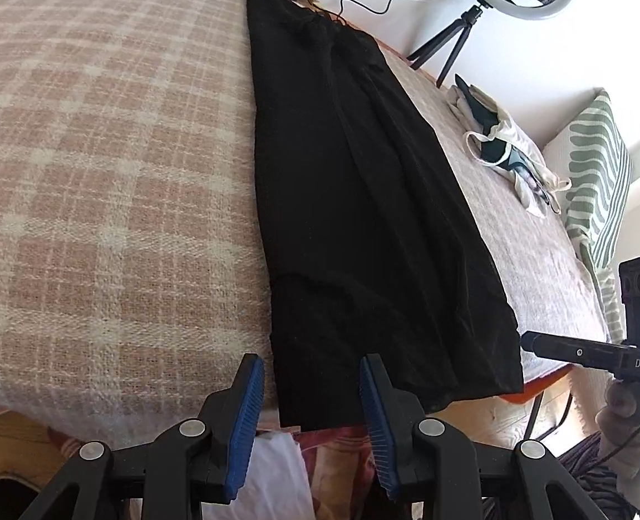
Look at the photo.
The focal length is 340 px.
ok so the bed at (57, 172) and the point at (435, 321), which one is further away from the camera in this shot The point at (435, 321) is deeper.
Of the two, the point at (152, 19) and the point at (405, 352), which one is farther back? the point at (152, 19)
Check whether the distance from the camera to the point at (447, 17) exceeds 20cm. Yes
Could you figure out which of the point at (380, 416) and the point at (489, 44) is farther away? That would be the point at (489, 44).
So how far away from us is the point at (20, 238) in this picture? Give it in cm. Depth: 8.9cm.
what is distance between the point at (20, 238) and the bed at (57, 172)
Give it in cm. Somewhere around 3.4cm.
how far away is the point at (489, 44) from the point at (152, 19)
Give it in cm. Looks like 64.8cm.
